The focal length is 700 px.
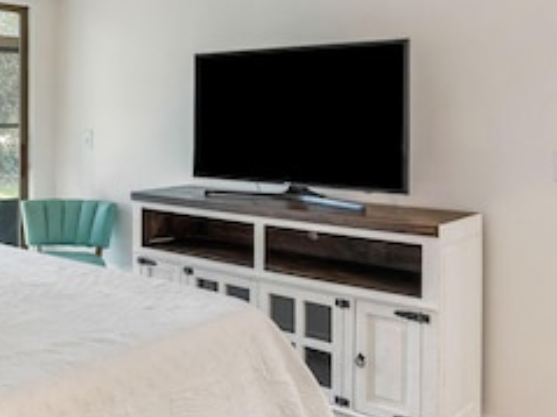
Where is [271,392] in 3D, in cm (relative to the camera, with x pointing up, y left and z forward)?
(-50, 4, 205)

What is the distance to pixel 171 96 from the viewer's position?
159 inches

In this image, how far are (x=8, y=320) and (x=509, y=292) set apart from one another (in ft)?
6.89

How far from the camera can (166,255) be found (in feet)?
11.2

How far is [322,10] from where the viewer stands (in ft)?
11.3

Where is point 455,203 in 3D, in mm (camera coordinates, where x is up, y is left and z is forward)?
(40, -723, 3240)

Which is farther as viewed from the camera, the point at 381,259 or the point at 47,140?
the point at 47,140

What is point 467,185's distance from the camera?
10.5 feet

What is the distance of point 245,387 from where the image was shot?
197cm

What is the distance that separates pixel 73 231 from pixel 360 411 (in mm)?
2011

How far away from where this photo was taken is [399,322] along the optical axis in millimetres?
2888

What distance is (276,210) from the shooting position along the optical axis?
10.2 ft

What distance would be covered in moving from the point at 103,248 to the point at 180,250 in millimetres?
936

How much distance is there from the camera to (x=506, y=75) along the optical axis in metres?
3.08

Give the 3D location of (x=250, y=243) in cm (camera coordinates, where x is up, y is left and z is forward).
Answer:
(-16, 16, 358)

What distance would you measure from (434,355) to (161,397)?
139cm

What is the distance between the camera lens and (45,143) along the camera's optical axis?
451 cm

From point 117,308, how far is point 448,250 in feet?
4.47

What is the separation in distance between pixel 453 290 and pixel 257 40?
1594 millimetres
